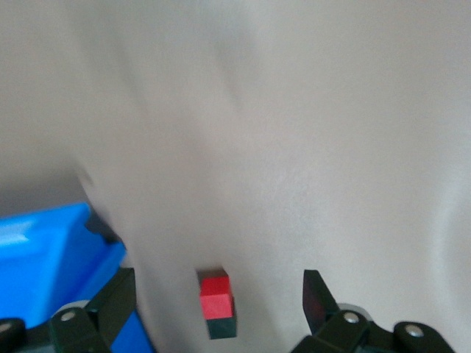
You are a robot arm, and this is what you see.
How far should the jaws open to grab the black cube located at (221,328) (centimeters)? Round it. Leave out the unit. 3
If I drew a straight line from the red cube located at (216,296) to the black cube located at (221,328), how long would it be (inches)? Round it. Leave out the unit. 2
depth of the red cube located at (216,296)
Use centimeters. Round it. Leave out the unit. 31
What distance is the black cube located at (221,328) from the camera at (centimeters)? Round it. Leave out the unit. 33
